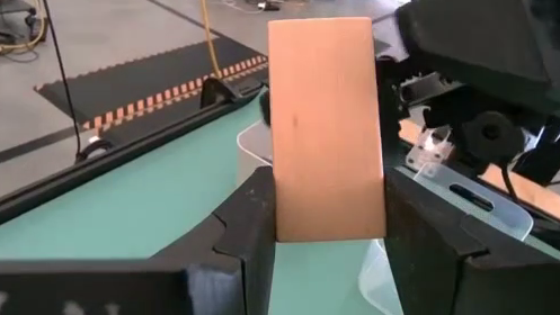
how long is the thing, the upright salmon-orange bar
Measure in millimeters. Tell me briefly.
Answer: Maybe 61 millimetres.
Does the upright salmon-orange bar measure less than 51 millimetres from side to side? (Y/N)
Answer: Y
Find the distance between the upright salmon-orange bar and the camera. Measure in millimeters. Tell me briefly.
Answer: Roughly 99 millimetres.
